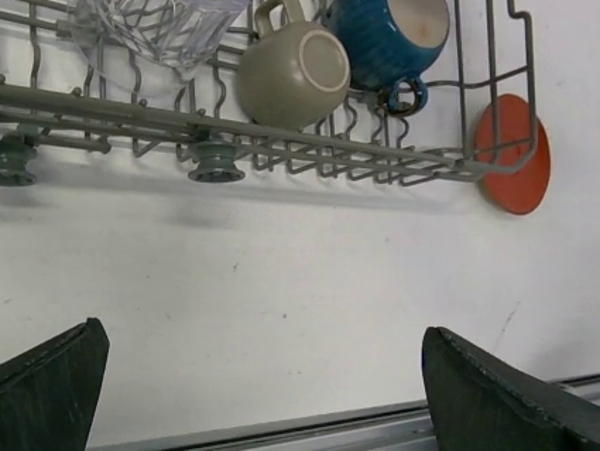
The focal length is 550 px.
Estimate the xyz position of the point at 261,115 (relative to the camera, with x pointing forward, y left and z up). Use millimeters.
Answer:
(380, 26, 74)

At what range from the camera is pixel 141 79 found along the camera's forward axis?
350 millimetres

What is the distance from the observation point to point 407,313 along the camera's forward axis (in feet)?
1.549

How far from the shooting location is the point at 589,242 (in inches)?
26.01

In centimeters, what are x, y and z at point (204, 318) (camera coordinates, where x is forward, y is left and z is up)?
(36.2, 6.4, -6.2)

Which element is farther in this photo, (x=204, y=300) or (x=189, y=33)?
(x=204, y=300)

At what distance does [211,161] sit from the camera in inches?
11.14

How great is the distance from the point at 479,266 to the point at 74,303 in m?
0.375

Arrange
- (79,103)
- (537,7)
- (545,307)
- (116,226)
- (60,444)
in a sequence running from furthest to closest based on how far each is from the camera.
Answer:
(537,7) > (545,307) > (116,226) > (79,103) > (60,444)

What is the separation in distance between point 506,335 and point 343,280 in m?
0.218

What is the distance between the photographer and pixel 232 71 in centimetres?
38.9

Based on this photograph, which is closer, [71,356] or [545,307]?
[71,356]

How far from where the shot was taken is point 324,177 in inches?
16.81

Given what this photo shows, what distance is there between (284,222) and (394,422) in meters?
0.192

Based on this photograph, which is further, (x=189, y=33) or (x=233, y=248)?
(x=233, y=248)

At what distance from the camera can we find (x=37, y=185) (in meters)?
0.312

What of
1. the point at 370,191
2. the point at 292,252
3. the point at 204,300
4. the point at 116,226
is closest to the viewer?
the point at 116,226

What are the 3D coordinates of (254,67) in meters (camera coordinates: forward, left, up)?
(0.367, 0.030, 0.102)

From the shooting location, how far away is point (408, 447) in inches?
17.95

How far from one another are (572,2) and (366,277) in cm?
47.2

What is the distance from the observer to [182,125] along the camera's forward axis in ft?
0.918

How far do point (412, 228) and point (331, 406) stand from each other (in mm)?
170

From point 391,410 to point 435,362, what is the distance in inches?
13.45
